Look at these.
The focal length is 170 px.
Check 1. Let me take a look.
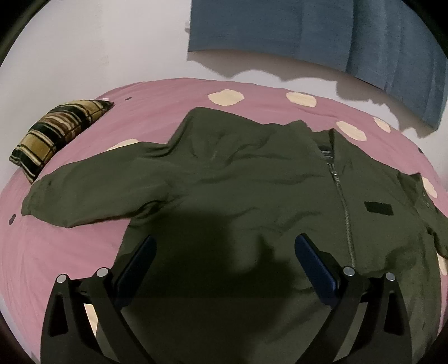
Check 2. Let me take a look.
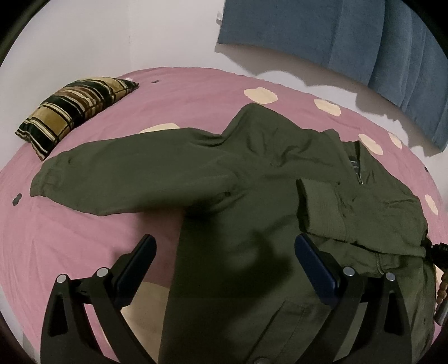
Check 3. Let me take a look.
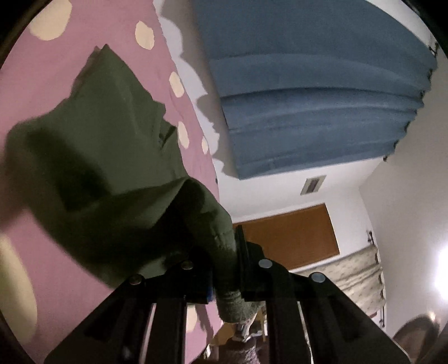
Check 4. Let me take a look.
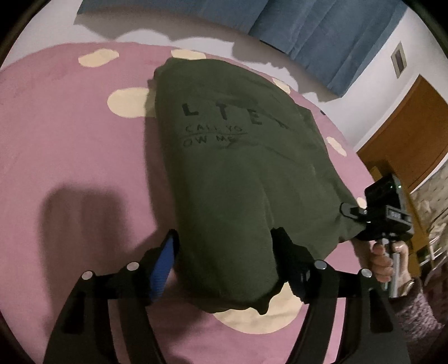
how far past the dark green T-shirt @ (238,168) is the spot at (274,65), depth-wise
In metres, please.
Around 0.602 m

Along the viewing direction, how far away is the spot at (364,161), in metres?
Around 1.577 m

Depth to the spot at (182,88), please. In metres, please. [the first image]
Around 0.508 m

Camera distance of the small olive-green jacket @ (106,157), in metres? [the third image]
Around 0.192 m

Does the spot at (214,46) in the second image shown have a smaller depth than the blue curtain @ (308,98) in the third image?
Yes

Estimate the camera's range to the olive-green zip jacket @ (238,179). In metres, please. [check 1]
Around 0.224 m

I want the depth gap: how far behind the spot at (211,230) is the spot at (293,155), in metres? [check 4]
Around 0.076 m

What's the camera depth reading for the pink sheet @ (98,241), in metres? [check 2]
Around 0.144 m

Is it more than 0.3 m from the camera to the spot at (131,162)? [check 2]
No

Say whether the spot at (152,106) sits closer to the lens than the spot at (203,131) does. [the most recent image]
No

